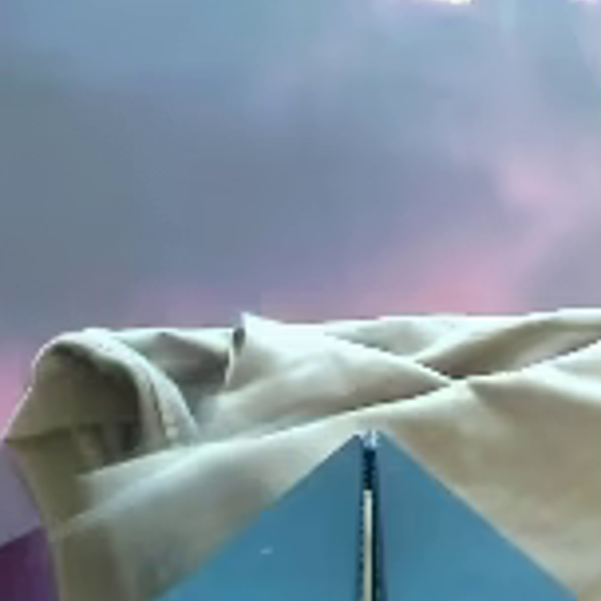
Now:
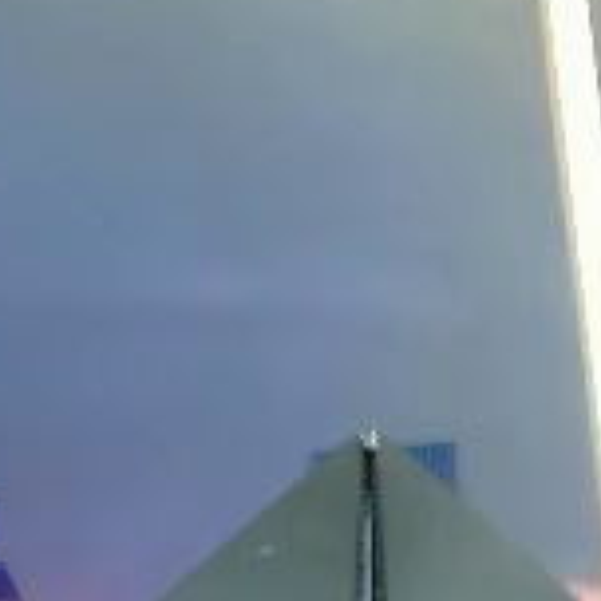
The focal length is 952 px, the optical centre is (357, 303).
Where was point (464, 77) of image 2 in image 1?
[552, 119]
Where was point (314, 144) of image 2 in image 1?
[401, 190]
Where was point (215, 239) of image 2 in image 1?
[303, 285]
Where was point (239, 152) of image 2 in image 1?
[326, 199]
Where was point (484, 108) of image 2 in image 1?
[572, 151]
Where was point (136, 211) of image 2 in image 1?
[226, 259]
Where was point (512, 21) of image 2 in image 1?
[600, 63]
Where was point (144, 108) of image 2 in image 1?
[234, 158]
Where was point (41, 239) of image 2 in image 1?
[135, 287]
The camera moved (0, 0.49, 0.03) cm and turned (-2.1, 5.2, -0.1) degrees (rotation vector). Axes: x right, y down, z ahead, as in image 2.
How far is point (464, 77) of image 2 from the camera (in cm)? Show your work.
Match in image 1: (552, 119)
Lens distortion: small
Without the rotation = (552, 119) rotated by (2.1, -5.2, 0.1) degrees = (465, 86)
Parallax in y = 86 - 77 = 9 px, too small to triangulate
Depth by eye ≈ 49.6 cm
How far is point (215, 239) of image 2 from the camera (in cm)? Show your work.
Match in image 1: (303, 285)
Lens distortion: small
Without the rotation = (303, 285) rotated by (2.1, -5.2, 0.1) degrees = (216, 250)
Parallax in y = 250 - 239 = 11 px
Pixels from centre = 250 - 303 = -53 px
Depth = (focal length * move down - pixels from centre * move ahead) / parallax = (952 * 0.49 - (-53) * 0.03) / 11 = (466.48 - (-1.59)) / 11 = 468.07 / 11 = 42.6 cm
